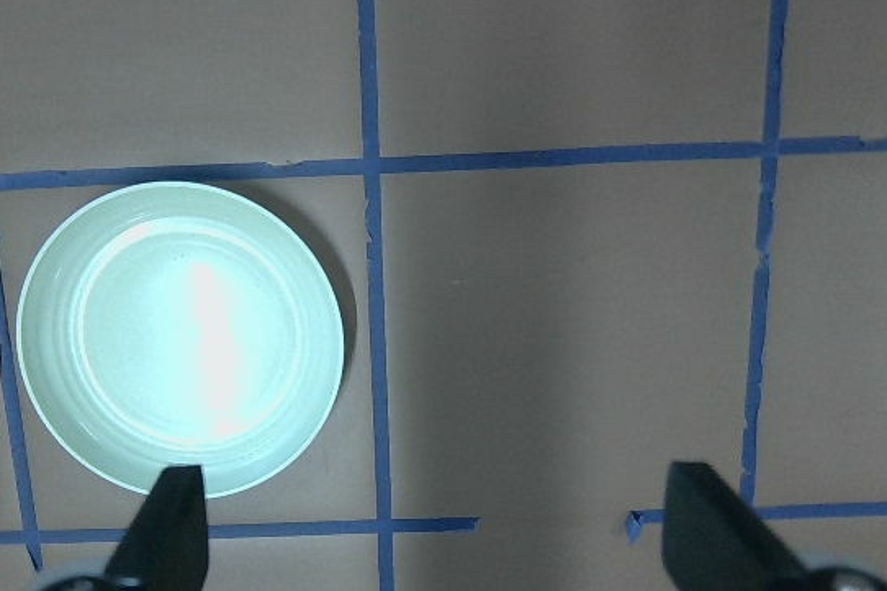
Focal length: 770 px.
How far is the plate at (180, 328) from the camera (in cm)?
46.5
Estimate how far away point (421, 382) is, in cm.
48.9
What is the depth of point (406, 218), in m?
0.469
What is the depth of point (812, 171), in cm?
46.1
